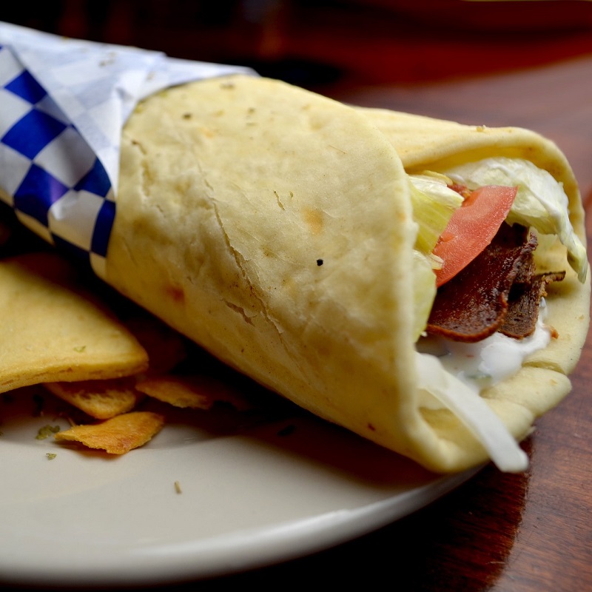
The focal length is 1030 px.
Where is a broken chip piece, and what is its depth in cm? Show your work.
Location: (192, 392)
Edge pixels: (137, 385), (251, 404)
Size in pixels = √((251 − 137)² + (404 − 385)²) = 116 px
Physical size ≈ 3.4 cm
Depth = focal length × physical size / size in pixels = 1030 × 3.4 / 116 = 30.2 cm
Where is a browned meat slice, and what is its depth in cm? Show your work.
Location: (488, 290)
Edge pixels: (444, 336), (536, 238)
Size in pixels = √((536 − 444)² + (336 − 238)²) = 134 px
Physical size ≈ 3.6 cm
Depth = focal length × physical size / size in pixels = 1030 × 3.6 / 134 = 27.7 cm
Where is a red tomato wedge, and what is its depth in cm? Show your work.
Location: (472, 229)
Edge pixels: (436, 284), (504, 186)
Size in pixels = √((504 − 436)² + (284 − 186)²) = 119 px
Physical size ≈ 3.2 cm
Depth = focal length × physical size / size in pixels = 1030 × 3.2 / 119 = 27.7 cm
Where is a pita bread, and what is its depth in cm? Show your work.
Location: (314, 253)
Edge pixels: (125, 127), (547, 408)
Size in pixels = √((547 − 125)² + (408 − 127)²) = 507 px
Physical size ≈ 14.0 cm
Depth = focal length × physical size / size in pixels = 1030 × 14.0 / 507 = 28.4 cm
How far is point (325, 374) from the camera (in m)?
0.264
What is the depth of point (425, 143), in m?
0.291
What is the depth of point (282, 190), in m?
0.284
